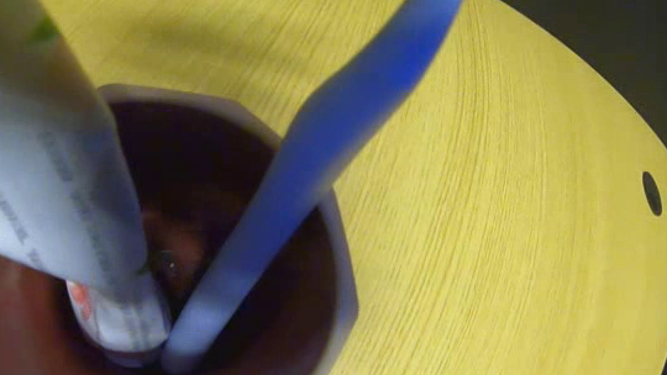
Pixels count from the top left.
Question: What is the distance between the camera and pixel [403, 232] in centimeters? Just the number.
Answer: 19.5

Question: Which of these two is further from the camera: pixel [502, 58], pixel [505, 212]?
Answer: pixel [502, 58]

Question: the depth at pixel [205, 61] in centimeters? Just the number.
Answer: 20.1

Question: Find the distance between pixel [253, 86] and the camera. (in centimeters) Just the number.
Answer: 20.3

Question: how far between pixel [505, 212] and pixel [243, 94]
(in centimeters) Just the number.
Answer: 17.0

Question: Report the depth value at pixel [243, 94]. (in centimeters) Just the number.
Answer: 19.9

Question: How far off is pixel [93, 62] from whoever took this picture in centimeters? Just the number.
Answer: 17.7

